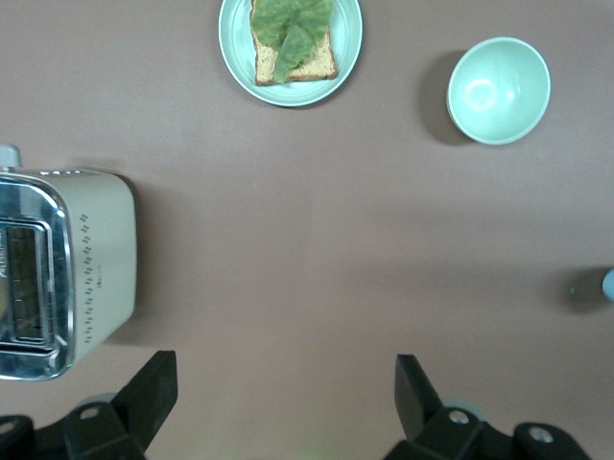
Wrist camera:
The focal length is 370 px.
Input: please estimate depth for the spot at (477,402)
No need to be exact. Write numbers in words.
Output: sixty-three centimetres
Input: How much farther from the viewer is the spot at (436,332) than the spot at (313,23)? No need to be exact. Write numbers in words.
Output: eleven centimetres
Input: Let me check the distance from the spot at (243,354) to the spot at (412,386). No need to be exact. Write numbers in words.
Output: fifty-four centimetres
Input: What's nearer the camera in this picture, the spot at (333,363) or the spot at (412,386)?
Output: the spot at (412,386)
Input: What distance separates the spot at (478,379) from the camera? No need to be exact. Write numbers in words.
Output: sixty-two centimetres
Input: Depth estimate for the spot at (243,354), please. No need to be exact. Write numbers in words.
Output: sixty-two centimetres
